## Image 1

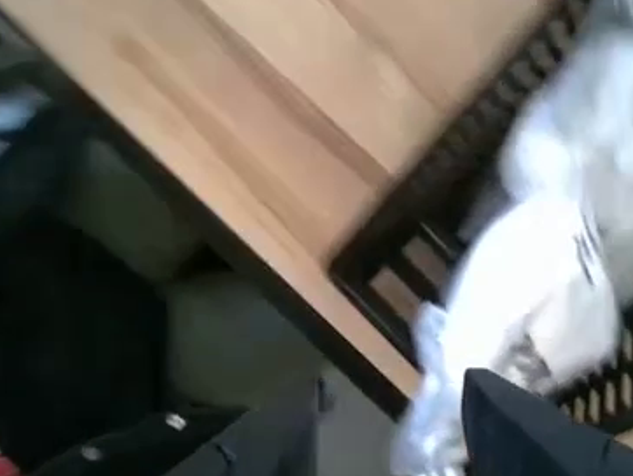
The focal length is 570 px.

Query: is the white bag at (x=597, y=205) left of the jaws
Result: no
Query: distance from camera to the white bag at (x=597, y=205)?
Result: ~15 centimeters
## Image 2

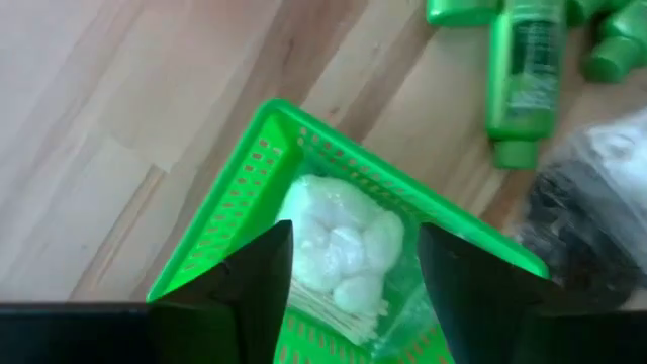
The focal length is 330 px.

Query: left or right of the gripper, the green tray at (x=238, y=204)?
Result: left
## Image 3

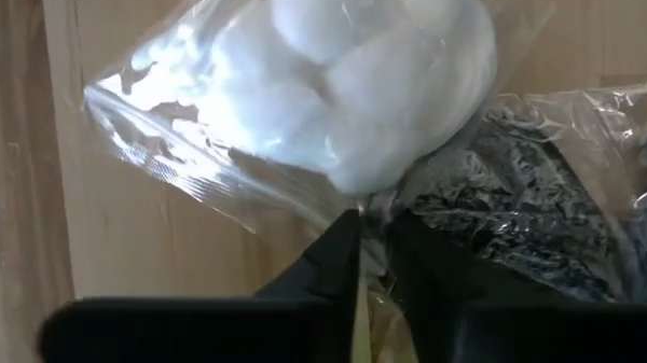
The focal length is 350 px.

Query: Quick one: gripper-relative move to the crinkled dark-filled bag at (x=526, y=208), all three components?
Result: right: 5 centimeters, then up: 1 centimeter, then forward: 0 centimeters
